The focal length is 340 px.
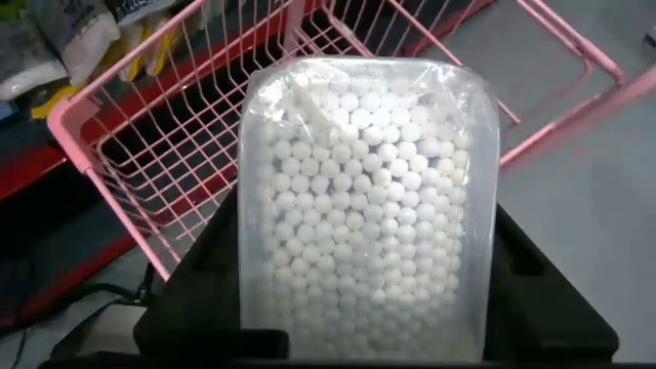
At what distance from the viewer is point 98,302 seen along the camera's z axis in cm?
97.1

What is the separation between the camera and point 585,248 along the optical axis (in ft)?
3.73

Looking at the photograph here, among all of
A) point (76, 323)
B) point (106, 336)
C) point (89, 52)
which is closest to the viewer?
point (89, 52)

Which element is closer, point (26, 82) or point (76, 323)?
point (26, 82)

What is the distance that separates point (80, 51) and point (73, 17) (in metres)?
0.05

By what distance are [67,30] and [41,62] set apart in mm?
67

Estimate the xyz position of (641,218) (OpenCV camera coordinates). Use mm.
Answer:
(1094, 122, 1171)

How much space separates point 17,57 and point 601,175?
1.61 metres

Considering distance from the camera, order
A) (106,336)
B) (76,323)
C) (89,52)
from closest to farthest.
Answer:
(89,52) → (106,336) → (76,323)

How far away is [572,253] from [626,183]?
340 millimetres

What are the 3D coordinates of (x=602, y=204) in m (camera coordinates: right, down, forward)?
(0.960, 0.072, 1.171)

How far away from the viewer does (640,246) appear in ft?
3.76

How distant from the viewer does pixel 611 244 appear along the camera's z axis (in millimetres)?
1145

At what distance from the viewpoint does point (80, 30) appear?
0.52 metres

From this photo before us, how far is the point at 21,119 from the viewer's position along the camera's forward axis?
0.56m

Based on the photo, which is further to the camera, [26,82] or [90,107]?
[26,82]

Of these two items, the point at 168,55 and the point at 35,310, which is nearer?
the point at 168,55

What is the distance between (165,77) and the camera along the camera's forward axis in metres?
0.60

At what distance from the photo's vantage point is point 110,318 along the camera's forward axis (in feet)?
2.40

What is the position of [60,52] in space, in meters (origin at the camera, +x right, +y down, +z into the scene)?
(-0.437, -0.215, 0.547)

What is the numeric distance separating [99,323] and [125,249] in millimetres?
293

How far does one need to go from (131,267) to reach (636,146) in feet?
5.78

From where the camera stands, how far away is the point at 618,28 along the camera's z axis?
54.04 inches
